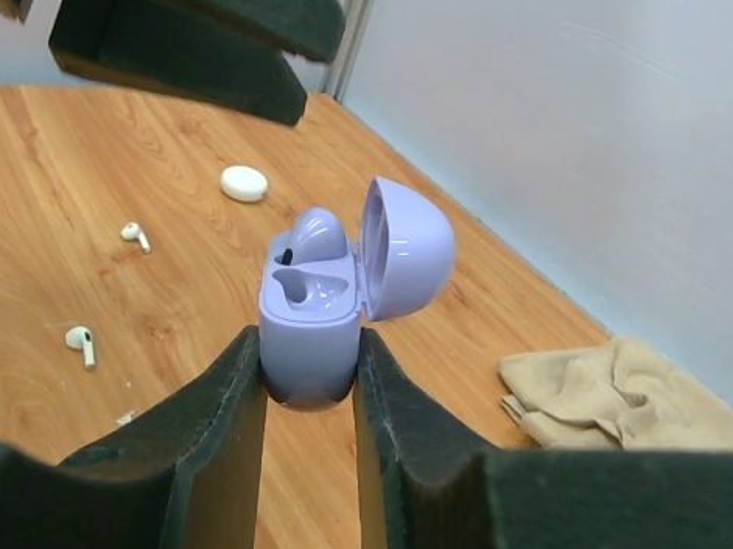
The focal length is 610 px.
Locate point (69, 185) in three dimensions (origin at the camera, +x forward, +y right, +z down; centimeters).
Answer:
(54.3, -27.5, -8.2)

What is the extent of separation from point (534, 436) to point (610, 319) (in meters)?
0.274

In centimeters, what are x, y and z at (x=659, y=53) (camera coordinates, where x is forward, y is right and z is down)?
(58.9, 28.2, -21.3)

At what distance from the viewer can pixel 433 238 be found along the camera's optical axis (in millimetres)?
119

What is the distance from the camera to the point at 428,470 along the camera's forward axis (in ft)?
0.225

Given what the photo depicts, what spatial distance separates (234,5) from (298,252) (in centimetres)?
5.4

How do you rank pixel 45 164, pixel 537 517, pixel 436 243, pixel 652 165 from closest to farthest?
pixel 537 517
pixel 436 243
pixel 45 164
pixel 652 165

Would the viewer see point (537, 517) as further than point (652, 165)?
No

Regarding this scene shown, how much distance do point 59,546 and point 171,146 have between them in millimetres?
668

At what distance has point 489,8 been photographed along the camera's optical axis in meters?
0.722

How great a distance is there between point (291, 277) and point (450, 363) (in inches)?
16.08

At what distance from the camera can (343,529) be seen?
365mm

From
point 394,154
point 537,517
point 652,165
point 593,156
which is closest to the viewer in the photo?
point 537,517

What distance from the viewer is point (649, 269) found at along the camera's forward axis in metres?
0.630

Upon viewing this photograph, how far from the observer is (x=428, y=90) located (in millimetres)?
816

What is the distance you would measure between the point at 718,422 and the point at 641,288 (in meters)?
0.156

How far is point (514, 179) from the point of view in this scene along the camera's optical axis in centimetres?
73.7

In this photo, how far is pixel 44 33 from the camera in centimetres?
65.9

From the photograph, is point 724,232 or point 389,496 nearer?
point 389,496

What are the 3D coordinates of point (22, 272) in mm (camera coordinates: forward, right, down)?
(440, -258, -1)

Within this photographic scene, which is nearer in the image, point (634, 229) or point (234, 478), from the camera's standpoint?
point (234, 478)

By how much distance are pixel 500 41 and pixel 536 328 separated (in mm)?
350

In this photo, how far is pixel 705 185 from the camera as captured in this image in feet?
1.895
